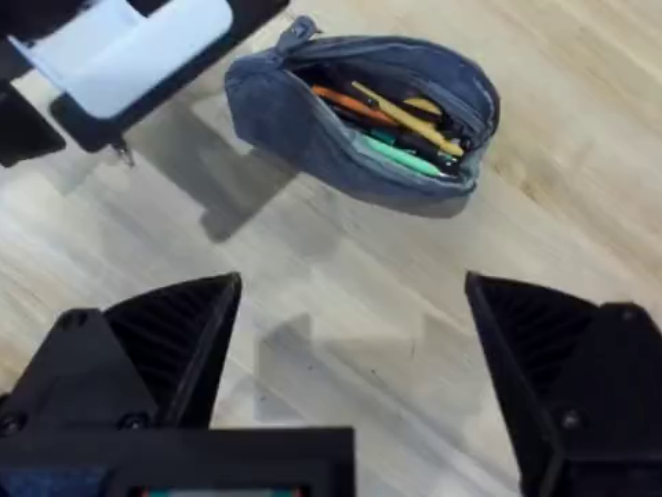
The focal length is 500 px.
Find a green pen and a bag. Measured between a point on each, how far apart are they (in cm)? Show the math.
Green pen: pixel (403, 158), depth ≈ 42.0 cm
Bag: pixel (287, 122), depth ≈ 41.4 cm
Gap across the image ≈ 10.0 cm
Depth gap = 42.0 - 41.4 = 0.6 cm
Distance = √(gap across the image² + depth gap²) = √(10.0² + 0.6²) = 10.0 cm
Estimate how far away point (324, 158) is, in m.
0.426
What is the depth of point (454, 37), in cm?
49.2
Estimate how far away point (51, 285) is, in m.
0.430
